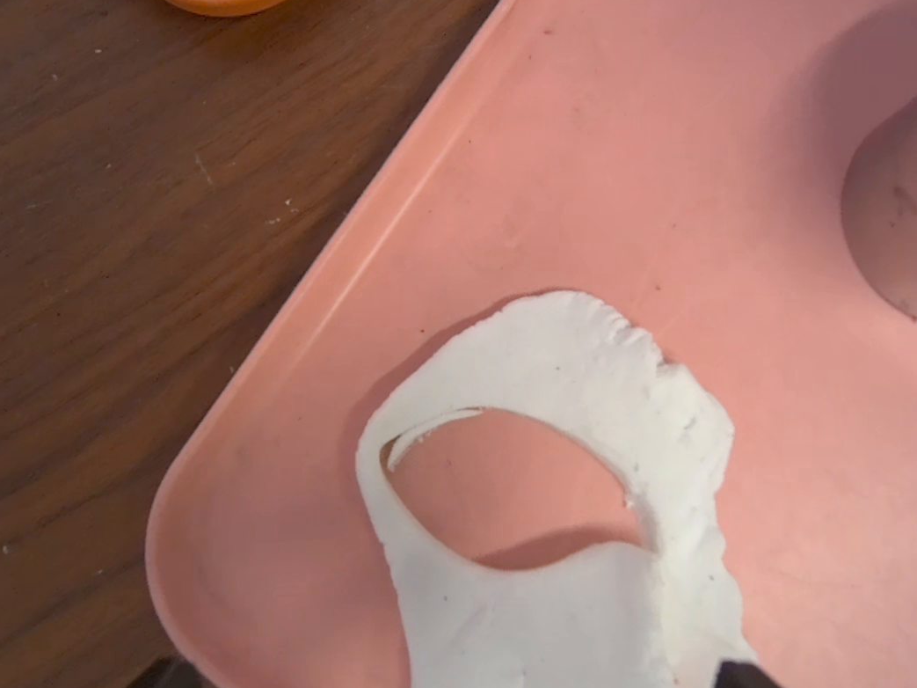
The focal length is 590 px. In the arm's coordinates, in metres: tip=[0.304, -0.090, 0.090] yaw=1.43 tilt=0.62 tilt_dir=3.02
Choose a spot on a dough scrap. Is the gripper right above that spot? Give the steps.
Dough scrap: at (544, 495)
Where the gripper would land: (452, 538)
Error right in the picture ~ 0.026 m
Error up in the picture ~ 0.011 m
Picture right, in the arm's axes = (cos(yaw), sin(yaw)) = (cos(1.43), sin(1.43)) = (0.140, 0.990)
Picture up, in the arm's axes = (-sin(yaw), cos(yaw)) = (-0.990, 0.140)
Move = error right * picture right + error up * picture up = 0.026 * (0.140, 0.990) + 0.011 * (-0.990, 0.140) = (-0.007, 0.027) m
Target = tip + move = (0.304, -0.090) + (-0.007, 0.027) = (0.297, -0.063) m
Length of the move = sqrt((-0.007)**2 + 0.027**2) = 0.028 m
Lined up (within 0.02 m)? 0.028 >= 0.02, so no
